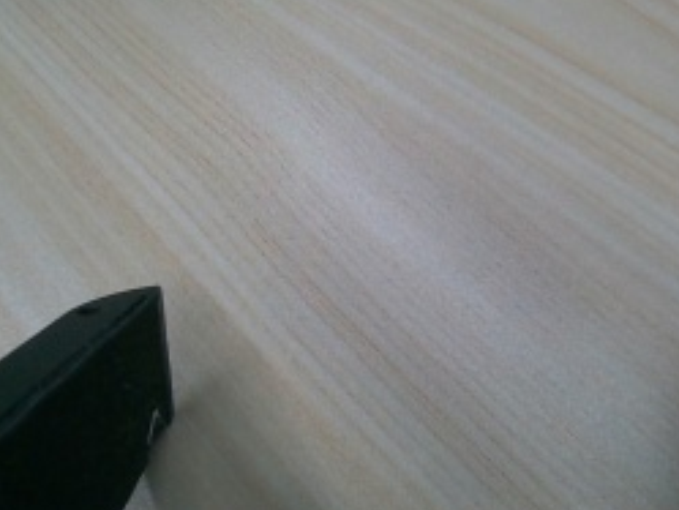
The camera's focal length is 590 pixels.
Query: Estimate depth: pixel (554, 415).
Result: 9.4 centimeters.
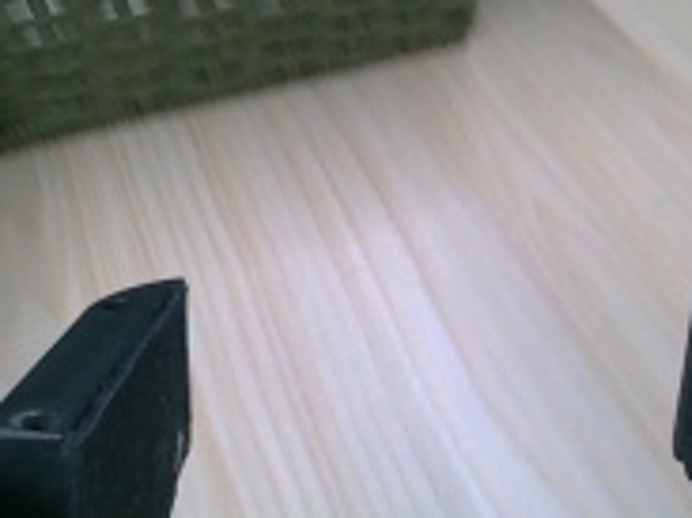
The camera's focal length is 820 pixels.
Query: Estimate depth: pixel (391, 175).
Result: 29.3 centimeters.
